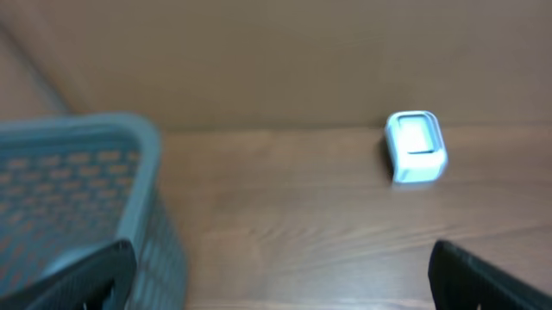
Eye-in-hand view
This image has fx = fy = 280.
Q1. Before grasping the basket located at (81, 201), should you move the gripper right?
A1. No

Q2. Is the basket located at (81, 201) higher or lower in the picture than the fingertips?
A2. In the picture, the basket located at (81, 201) appears higher than the fingertips.

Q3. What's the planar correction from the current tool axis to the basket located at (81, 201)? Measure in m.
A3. Move the gripper 0.273 metres to the left and 0.155 metres down.

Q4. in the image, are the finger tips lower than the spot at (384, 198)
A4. Yes.

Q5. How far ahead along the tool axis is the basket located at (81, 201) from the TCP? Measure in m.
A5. Looks like 0.247 metres.

